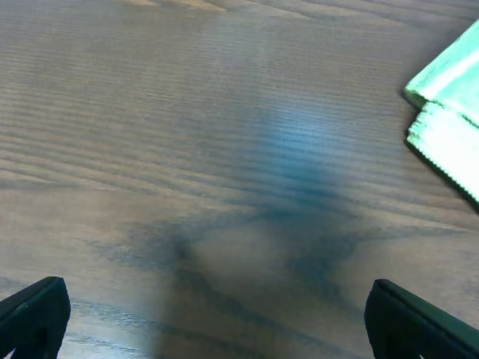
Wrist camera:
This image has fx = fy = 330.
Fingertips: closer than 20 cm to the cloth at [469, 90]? no
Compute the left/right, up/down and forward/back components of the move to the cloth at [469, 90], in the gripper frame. right 18.3 cm, up 2.9 cm, forward 16.4 cm
